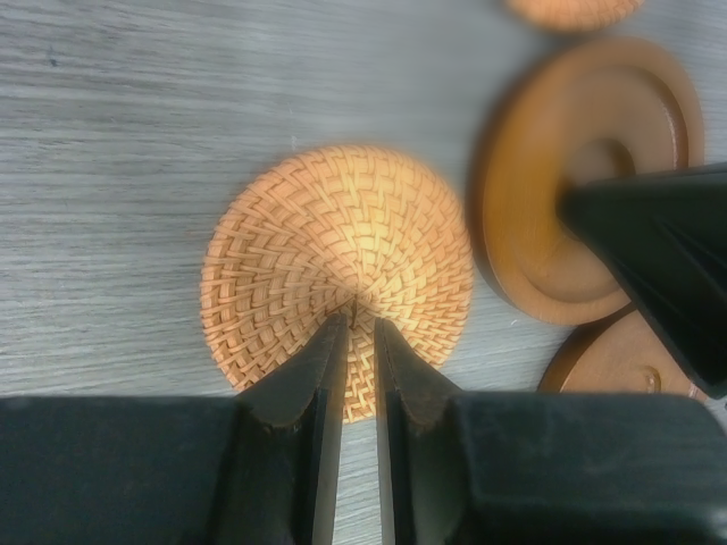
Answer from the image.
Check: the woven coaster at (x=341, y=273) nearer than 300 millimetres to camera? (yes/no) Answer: yes
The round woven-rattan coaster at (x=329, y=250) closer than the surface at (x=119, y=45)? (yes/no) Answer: no
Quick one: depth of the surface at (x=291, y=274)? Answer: approximately 140 millimetres
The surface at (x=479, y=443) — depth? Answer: approximately 33 millimetres
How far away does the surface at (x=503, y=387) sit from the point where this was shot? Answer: approximately 196 millimetres
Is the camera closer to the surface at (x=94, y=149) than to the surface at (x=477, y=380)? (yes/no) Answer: yes
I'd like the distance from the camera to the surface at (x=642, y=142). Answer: approximately 173 millimetres
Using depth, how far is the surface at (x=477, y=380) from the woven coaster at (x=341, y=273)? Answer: approximately 85 millimetres
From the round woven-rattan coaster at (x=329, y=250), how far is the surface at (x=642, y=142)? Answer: approximately 132 millimetres
